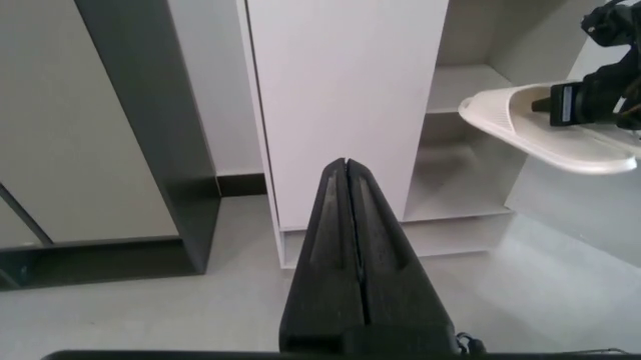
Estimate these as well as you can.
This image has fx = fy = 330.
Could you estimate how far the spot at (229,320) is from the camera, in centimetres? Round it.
~65 cm
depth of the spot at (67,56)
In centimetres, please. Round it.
~41 cm
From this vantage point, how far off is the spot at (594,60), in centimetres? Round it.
~47 cm
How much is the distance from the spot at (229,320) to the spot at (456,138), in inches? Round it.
~27 in
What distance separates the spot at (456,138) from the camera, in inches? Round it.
~33 in
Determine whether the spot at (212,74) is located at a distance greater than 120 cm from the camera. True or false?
false
